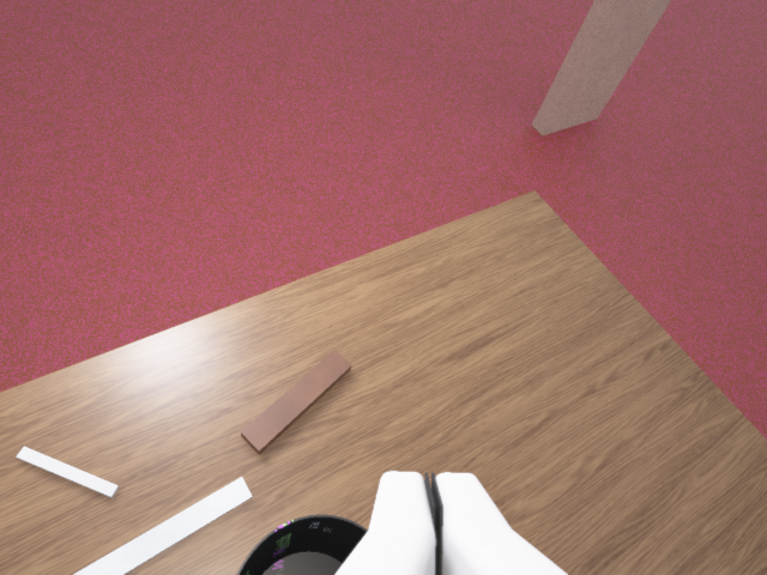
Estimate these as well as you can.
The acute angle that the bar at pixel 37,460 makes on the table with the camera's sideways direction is 19 degrees.
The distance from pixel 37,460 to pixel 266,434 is 19.5 cm.
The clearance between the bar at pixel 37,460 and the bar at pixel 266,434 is 11.0 cm.
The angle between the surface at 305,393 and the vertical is 90 degrees.
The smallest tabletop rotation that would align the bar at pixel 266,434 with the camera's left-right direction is 49 degrees.
